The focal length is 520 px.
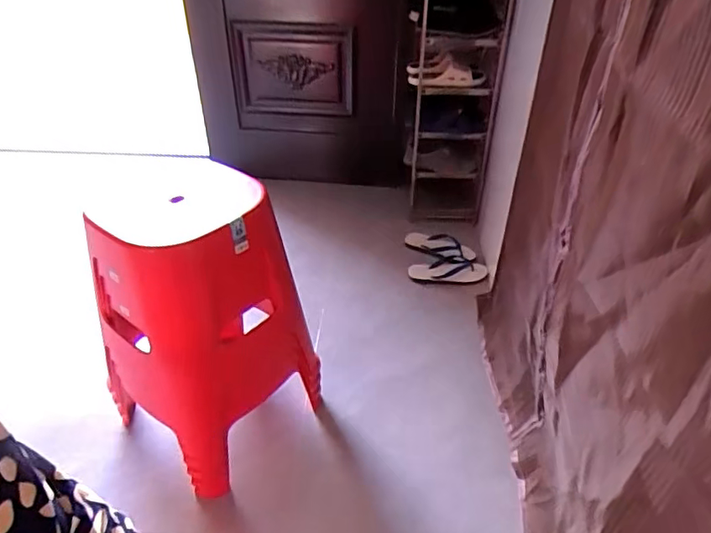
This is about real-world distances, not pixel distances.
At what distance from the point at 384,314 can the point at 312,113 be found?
2.765 feet

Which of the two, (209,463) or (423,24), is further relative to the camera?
(423,24)

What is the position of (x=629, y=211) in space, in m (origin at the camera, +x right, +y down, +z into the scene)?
(0.355, -0.072, 0.672)

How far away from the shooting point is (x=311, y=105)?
78.20 inches

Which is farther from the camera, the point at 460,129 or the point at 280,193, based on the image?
the point at 280,193

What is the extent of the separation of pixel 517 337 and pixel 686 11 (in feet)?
3.002

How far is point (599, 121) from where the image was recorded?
0.717m

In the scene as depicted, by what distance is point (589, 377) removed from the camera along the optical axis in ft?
2.560

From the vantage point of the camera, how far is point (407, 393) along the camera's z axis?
132.3 cm

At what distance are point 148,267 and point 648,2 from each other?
0.771 metres

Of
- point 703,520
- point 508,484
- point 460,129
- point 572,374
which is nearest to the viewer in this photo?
point 703,520

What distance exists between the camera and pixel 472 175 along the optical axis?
6.137 feet

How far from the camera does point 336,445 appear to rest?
122.6 cm

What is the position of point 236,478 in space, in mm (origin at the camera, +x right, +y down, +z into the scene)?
(-257, 456, 1134)

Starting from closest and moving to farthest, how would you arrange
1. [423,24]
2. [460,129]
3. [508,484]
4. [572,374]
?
[572,374], [508,484], [423,24], [460,129]

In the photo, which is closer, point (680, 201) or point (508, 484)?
point (680, 201)

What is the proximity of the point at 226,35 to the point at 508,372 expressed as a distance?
1.518 meters

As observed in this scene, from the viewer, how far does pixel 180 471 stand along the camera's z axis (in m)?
1.234

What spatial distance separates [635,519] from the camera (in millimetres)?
625

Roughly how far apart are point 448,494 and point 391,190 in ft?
4.088

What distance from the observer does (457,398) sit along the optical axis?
1301mm

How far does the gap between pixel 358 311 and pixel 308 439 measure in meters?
0.611

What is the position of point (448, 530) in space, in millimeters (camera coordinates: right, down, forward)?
(189, 534, 1060)
